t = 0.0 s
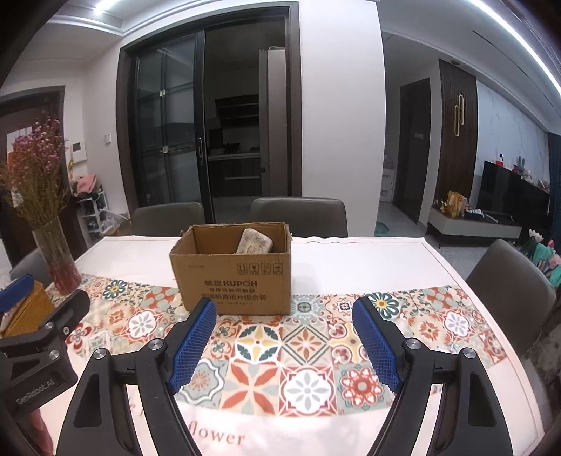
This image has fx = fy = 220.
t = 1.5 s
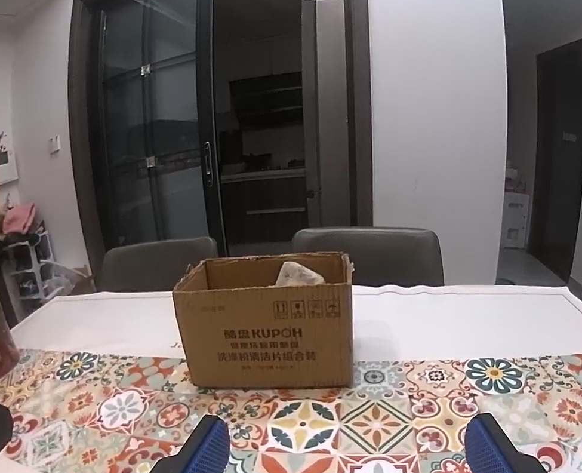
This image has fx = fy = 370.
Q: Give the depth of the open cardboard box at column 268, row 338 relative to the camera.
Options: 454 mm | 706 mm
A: 454 mm
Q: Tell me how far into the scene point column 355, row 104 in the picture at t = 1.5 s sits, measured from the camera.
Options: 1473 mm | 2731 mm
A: 1473 mm
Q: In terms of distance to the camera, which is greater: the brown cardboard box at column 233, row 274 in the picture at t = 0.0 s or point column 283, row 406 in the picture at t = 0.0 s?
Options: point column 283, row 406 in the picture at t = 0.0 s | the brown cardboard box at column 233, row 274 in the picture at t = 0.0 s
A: the brown cardboard box at column 233, row 274 in the picture at t = 0.0 s
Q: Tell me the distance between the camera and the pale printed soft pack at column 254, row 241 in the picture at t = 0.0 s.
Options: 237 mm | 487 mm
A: 487 mm
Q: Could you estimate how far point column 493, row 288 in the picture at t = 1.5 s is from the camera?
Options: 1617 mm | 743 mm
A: 743 mm
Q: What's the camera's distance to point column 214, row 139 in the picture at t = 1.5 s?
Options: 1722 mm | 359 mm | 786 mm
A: 1722 mm
